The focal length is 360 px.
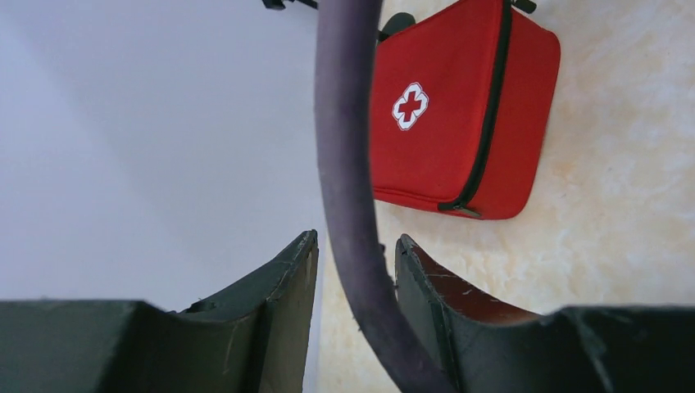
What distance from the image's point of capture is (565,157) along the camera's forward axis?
0.35 metres

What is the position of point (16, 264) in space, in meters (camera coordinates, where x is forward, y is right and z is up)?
(0.513, -0.493, -0.099)

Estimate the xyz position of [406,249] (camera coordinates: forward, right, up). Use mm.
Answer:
(121, 18, -18)

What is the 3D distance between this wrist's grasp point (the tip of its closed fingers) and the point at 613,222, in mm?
278

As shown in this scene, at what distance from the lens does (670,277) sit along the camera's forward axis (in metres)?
0.27

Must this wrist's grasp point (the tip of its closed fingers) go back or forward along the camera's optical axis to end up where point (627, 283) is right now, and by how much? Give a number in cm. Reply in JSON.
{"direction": "forward", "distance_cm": 14.2}

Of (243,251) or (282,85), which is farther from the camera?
(282,85)

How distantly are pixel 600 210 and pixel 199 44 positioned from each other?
0.75 metres

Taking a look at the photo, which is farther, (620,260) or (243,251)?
(243,251)

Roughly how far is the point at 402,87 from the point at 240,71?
1.480 feet

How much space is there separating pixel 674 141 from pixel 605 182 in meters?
0.06

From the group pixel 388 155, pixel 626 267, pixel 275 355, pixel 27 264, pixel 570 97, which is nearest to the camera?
pixel 275 355

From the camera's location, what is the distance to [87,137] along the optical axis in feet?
1.93

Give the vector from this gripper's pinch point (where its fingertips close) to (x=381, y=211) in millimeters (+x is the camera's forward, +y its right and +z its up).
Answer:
(470, 49, -7)

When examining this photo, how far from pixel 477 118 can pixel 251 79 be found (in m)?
0.58

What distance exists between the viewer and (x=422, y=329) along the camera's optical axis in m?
0.09

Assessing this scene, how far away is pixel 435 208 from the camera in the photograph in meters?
0.38

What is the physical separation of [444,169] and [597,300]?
179 mm

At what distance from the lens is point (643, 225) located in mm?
289

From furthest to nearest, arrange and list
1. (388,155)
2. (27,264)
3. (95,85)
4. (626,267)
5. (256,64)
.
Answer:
(256,64) → (95,85) → (27,264) → (388,155) → (626,267)

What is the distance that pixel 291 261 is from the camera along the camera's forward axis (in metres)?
0.11

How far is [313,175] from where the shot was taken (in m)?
0.81

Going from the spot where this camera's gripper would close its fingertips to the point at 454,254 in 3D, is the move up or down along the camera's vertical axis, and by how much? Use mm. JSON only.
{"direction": "down", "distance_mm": 56}

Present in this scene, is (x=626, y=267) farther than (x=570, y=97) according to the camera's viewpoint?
No

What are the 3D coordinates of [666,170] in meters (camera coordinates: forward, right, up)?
(0.282, 0.253, 0.021)

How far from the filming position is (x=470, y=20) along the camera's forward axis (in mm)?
368

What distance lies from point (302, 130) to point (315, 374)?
0.53 metres
